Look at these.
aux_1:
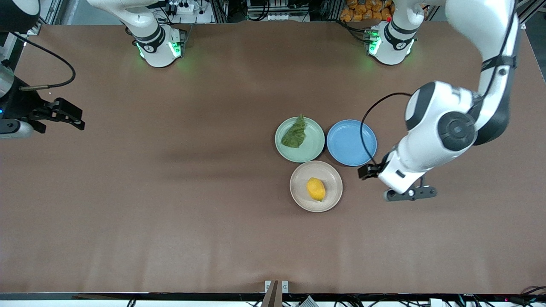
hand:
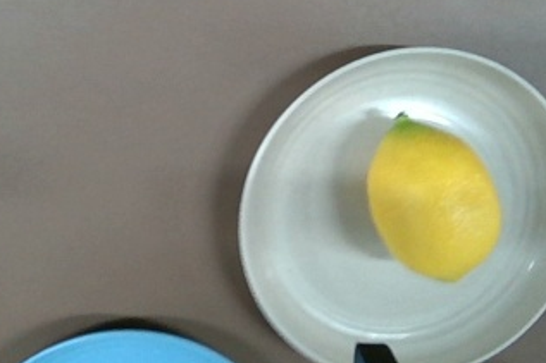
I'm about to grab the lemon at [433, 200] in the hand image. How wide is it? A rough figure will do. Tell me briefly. About 72 mm.
